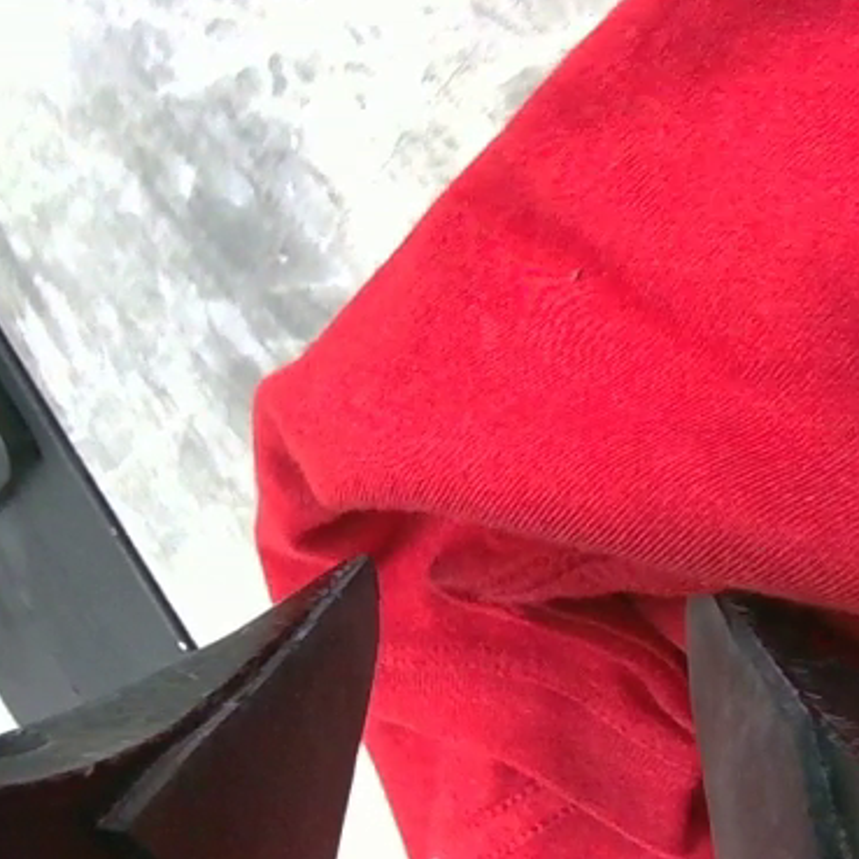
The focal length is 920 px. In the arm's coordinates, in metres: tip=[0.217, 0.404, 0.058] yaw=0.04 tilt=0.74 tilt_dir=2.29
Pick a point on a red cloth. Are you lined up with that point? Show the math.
Red cloth: pixel (855, 296)
Going straight down, the gripper lands at: (544, 569)
Error right in the image ≈ 0.051 m
Error up in the image ≈ 0.051 m
Image right, in the arm's axes = (cos(yaw), sin(yaw)) = (cos(0.04), sin(0.04)) = (0.999, 0.040)
Image up, in the arm's axes = (-sin(yaw), cos(yaw)) = (-0.040, 0.999)
Move = error right · image right + error up · image up = 0.051 · (0.999, 0.040) + 0.051 · (-0.040, 0.999) = (0.049, 0.053) m
Target = tip + move = (0.217, 0.404) + (0.049, 0.053) = (0.266, 0.457) m
Distance to move = √(0.049² + 0.053²) = 0.072 m
Lined up (within 0.02 m)? 0.072 ≥ 0.02, so no
